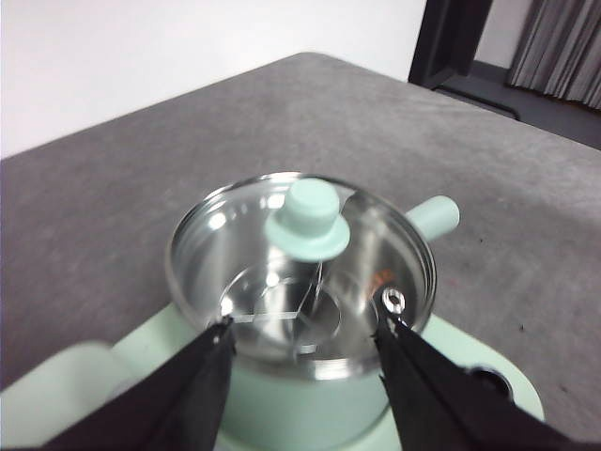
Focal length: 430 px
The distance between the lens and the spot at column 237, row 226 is 29 cm.
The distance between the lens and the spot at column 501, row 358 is 32 cm.
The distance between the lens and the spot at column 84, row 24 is 55 cm.
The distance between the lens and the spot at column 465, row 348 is 32 cm.
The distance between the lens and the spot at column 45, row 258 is 42 cm.
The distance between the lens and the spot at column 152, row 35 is 64 cm.
